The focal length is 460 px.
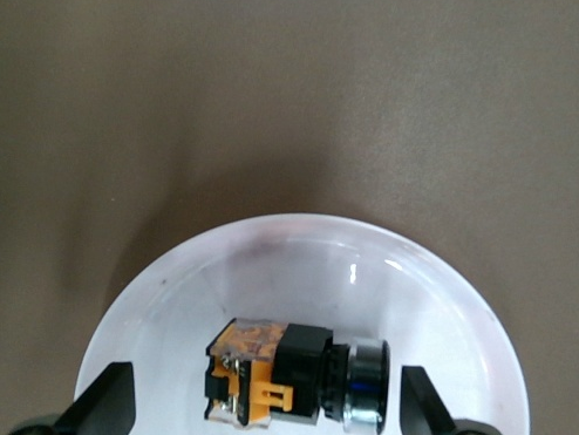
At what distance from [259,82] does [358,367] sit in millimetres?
117

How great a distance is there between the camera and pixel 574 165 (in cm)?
18.4

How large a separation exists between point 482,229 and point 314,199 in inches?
2.84

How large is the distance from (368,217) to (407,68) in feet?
0.205

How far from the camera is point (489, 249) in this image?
0.191m

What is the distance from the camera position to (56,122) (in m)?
0.188

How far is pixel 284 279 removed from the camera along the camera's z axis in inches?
7.49

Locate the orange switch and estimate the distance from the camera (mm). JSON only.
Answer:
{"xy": [297, 376], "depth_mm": 164}

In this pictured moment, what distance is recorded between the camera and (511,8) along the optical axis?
17.6 centimetres

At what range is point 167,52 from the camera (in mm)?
183

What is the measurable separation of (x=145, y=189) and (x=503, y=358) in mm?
163

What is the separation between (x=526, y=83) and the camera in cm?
18.0

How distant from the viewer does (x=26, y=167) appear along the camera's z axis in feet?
0.629

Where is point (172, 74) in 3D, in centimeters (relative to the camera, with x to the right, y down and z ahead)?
(-4.7, -5.8, 18.4)

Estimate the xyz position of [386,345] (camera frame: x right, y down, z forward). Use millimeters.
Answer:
(37, 48, 171)

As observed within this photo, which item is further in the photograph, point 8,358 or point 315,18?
point 8,358

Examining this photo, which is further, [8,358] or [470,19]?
[8,358]
